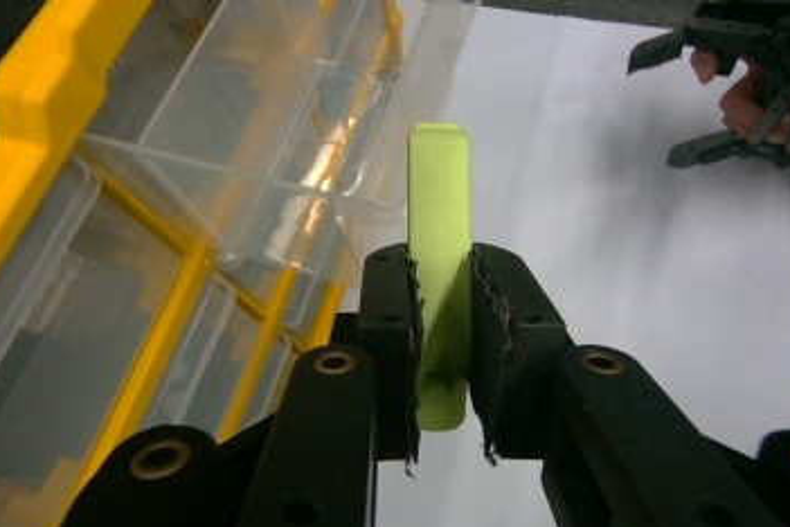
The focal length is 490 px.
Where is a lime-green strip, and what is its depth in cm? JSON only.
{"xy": [437, 210], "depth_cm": 10.3}
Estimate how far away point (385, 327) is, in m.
0.078
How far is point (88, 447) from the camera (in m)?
0.182
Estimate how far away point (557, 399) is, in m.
0.074
